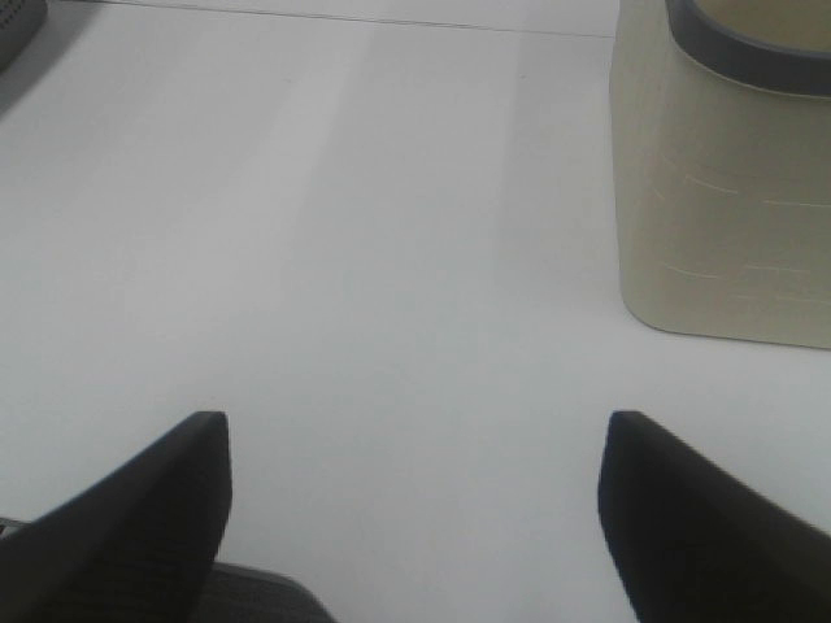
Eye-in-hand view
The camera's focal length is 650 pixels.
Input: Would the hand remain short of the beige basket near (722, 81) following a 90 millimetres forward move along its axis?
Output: Yes
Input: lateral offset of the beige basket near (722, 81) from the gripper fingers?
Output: Right: 135 millimetres
